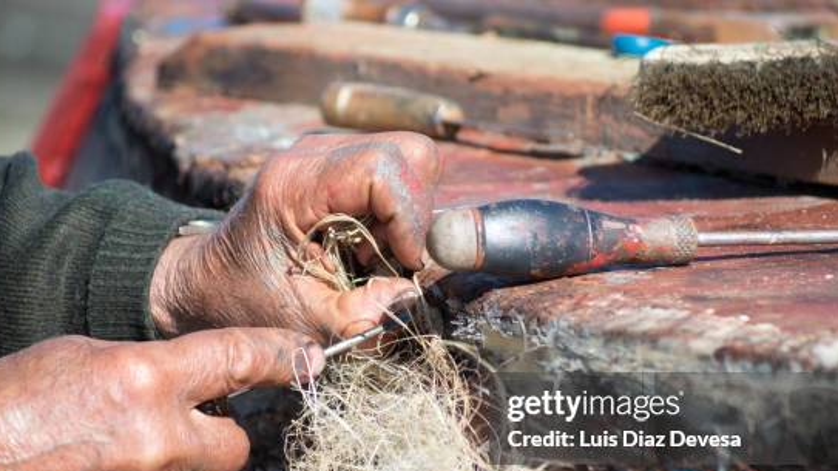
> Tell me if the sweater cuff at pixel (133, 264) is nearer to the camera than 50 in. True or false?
True.
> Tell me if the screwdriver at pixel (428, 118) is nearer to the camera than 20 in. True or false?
False.
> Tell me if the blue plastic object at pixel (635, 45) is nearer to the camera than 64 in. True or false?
True.
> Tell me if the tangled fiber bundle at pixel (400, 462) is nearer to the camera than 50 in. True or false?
True.
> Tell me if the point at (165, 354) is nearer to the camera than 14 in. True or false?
False.
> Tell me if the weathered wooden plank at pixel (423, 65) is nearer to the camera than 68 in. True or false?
True.
